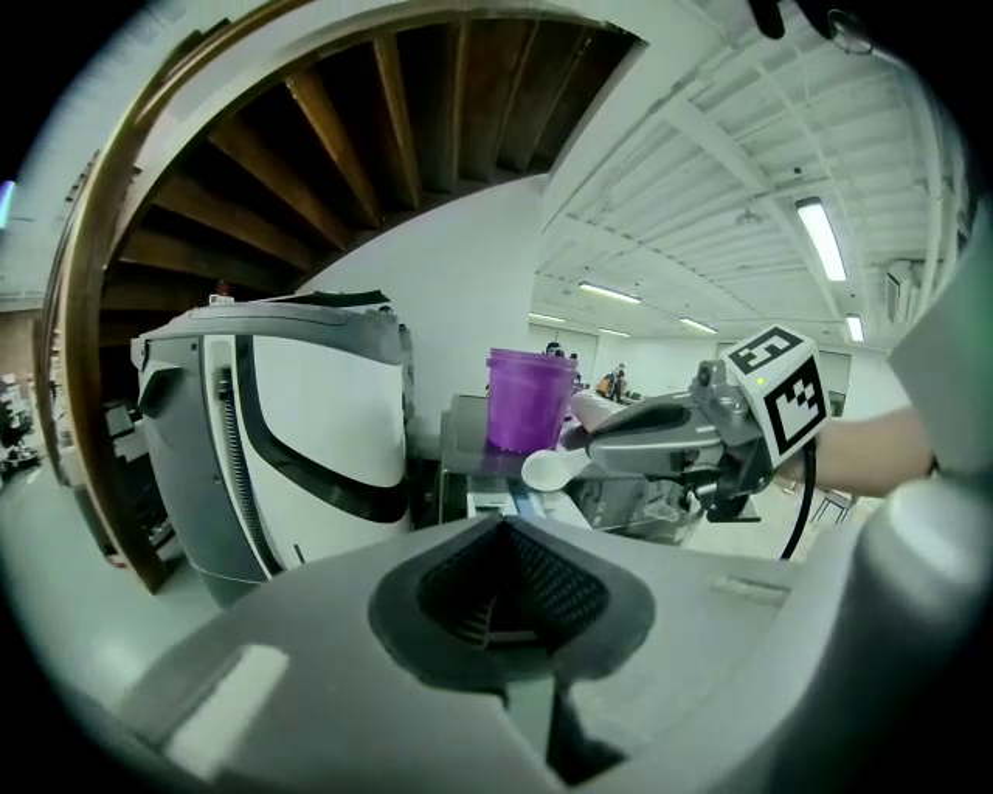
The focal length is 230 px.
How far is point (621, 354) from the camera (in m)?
4.90
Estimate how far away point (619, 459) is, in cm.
17.5
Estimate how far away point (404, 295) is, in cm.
141.8
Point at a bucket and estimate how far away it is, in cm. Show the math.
Position in the image: (531, 402)
Opposite edges: (490, 399), (567, 407)
Size in pixels = √((567 - 490)² + (407 - 399)²) = 77 px
True size ≈ 13.1 cm
Distance = focal length × true size / size in pixels = 230 × 13.1 / 77 = 39.1 cm
